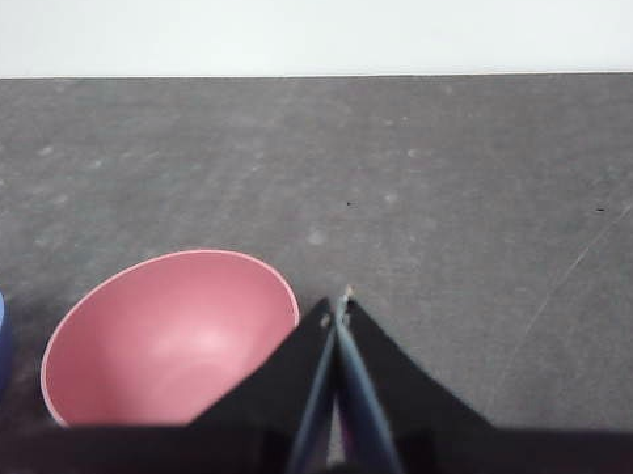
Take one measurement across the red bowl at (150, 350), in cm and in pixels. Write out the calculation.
True size ≈ 14.8 cm
Edges: (58, 421), (259, 262)
Apparent size = √((259 - 58)² + (421 - 262)²) = 256 px
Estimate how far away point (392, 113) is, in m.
0.708
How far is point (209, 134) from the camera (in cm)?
69.9
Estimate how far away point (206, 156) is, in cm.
65.7
